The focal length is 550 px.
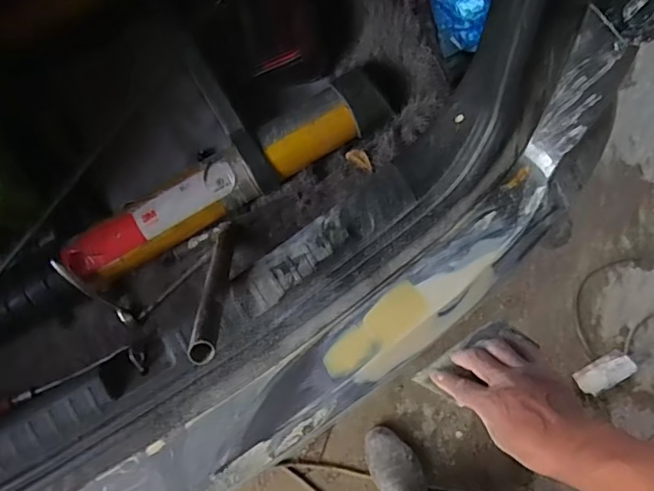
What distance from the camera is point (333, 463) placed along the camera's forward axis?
4.031 feet

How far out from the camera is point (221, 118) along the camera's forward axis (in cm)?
78.2

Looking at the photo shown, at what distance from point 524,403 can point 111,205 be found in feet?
2.006

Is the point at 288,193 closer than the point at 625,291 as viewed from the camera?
Yes

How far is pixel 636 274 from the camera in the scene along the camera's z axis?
1303 millimetres

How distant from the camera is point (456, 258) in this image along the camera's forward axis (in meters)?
0.682

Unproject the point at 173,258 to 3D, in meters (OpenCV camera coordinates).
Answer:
(-0.215, 0.019, 0.772)

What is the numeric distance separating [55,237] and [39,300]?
8.8 centimetres

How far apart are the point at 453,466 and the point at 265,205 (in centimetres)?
80.8

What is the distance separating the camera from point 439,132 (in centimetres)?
65.2

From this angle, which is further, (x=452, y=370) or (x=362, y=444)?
(x=362, y=444)

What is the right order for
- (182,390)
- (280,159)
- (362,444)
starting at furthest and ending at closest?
(362,444), (280,159), (182,390)

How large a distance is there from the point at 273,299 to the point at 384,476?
730 mm

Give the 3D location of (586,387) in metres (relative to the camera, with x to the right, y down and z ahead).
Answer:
(0.578, 0.317, 1.224)

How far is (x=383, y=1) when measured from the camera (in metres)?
0.787

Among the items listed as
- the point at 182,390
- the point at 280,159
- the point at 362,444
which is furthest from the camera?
the point at 362,444

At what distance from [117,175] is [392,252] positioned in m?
0.425

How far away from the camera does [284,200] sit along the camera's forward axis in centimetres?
76.9

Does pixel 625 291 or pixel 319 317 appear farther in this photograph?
pixel 625 291

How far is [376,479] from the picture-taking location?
3.935 feet

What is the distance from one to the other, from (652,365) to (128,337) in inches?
45.55

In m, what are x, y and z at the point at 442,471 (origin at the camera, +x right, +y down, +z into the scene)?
(0.260, 0.508, 1.238)

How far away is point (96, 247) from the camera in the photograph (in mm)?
722
